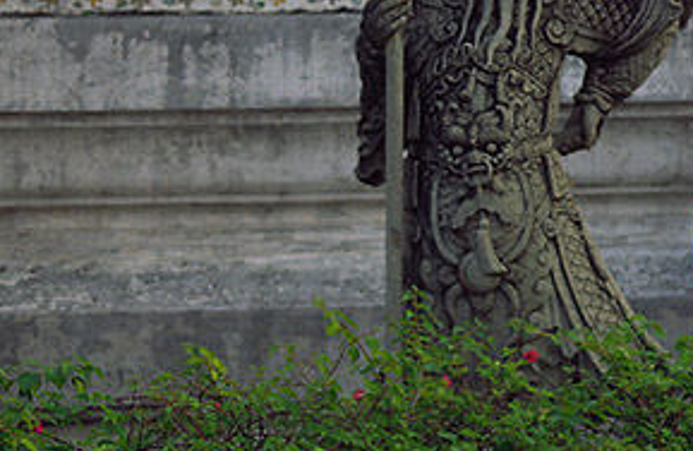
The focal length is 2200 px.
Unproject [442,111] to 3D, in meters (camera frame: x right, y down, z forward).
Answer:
(0.31, -0.37, 7.17)

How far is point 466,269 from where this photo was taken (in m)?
7.17

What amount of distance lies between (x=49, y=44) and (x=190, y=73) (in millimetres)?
566

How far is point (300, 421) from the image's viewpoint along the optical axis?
559 centimetres

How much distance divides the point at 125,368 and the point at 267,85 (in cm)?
124

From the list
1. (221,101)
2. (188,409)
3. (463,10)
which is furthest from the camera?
(221,101)

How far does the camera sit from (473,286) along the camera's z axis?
7.17 m

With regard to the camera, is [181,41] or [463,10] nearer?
[463,10]

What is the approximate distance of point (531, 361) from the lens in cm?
634

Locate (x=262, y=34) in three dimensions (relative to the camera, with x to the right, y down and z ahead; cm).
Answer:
(-33, -75, 879)

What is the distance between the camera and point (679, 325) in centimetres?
870

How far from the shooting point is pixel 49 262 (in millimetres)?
8844

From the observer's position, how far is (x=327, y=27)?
8.79 meters

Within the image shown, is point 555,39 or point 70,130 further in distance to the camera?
point 70,130

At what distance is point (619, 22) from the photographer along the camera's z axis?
7194mm

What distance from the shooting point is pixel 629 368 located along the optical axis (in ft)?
20.3

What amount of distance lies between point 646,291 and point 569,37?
1.82 m

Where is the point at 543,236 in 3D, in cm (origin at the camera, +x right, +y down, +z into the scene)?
(64, 3, 722)

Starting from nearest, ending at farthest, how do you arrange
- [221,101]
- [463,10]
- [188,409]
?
[188,409], [463,10], [221,101]

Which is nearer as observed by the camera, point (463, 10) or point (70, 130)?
point (463, 10)

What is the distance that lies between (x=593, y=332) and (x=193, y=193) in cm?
240

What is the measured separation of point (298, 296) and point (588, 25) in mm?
2000

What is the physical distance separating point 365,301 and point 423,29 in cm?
178
